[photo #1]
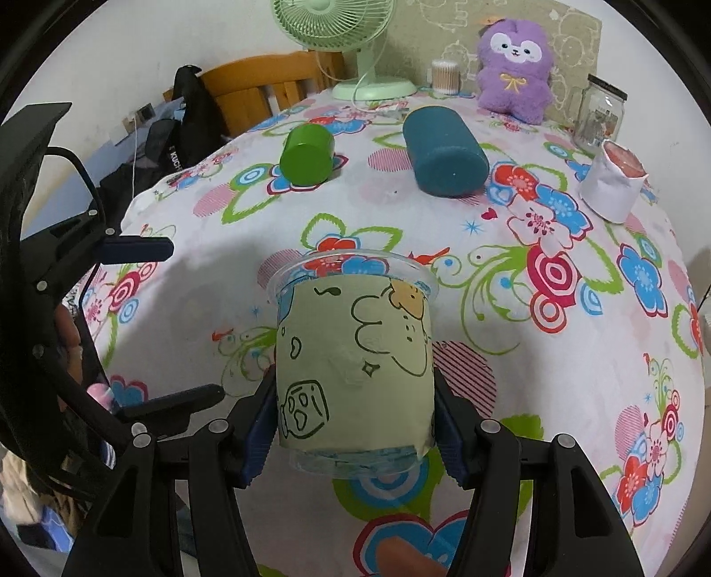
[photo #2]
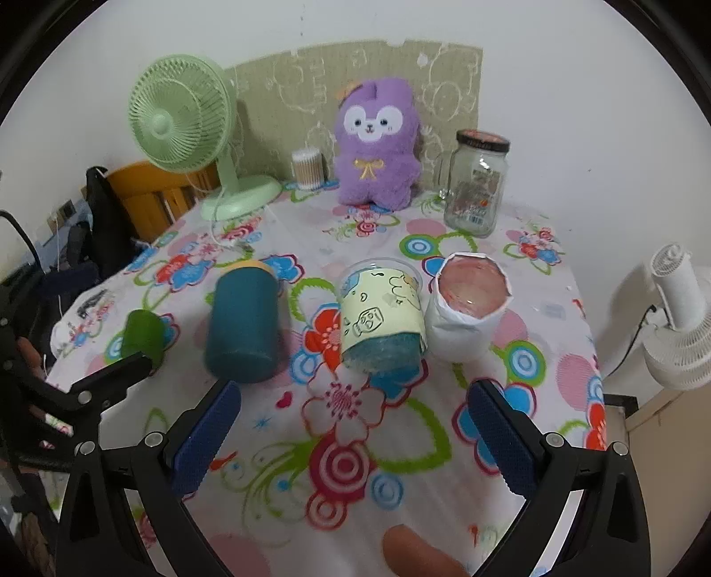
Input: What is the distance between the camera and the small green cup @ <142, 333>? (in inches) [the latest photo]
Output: 8.5
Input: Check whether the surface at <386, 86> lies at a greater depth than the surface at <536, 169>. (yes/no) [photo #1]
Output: Yes
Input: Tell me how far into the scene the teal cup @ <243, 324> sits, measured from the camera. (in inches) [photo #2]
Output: 8.0
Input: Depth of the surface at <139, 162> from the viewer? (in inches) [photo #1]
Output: 29.0
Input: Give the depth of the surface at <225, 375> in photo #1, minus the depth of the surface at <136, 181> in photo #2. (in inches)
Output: -17.7
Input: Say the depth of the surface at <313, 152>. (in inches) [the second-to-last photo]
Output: 8.5
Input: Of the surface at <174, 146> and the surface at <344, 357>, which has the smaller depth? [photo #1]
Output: surface at <344, 357>
